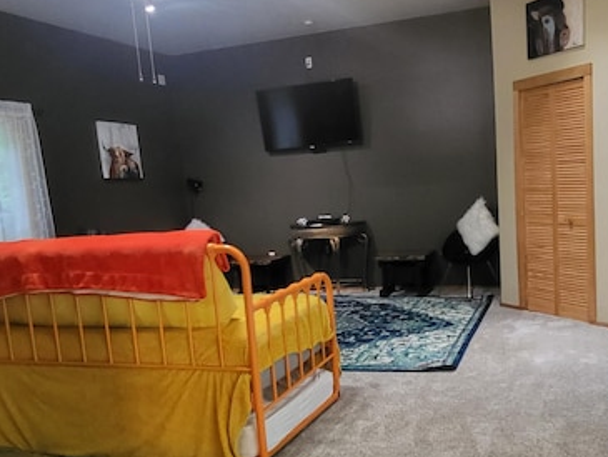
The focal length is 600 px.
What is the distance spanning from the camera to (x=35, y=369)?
9.76 ft

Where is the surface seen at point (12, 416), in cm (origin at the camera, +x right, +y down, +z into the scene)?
(-142, 93, 305)

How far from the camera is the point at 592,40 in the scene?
4339mm

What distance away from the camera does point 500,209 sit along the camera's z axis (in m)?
5.31

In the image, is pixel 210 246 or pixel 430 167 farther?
pixel 430 167

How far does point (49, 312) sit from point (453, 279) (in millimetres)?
4545

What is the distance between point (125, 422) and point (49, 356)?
52 centimetres

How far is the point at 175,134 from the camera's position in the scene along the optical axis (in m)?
7.69

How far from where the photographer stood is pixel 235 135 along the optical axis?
747 cm

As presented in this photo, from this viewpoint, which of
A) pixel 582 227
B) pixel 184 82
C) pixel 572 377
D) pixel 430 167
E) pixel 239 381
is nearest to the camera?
pixel 239 381

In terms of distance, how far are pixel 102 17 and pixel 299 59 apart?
2.12 m

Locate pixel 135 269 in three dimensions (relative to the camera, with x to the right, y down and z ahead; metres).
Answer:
(-0.70, 0.18, 2.62)

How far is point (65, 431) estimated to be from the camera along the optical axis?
293 centimetres

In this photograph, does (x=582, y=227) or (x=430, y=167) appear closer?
(x=582, y=227)

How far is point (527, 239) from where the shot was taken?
16.7ft

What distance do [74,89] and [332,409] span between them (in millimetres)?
4424

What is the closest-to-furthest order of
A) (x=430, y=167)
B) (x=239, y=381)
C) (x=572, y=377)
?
(x=239, y=381)
(x=572, y=377)
(x=430, y=167)

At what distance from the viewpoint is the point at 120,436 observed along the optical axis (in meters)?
2.79

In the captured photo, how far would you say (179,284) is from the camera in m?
2.54

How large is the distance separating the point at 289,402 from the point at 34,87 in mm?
4246

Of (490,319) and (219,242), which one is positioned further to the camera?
(490,319)

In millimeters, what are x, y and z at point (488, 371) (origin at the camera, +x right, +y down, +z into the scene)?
(1170, 901, 3629)

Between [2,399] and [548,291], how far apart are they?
4024 millimetres
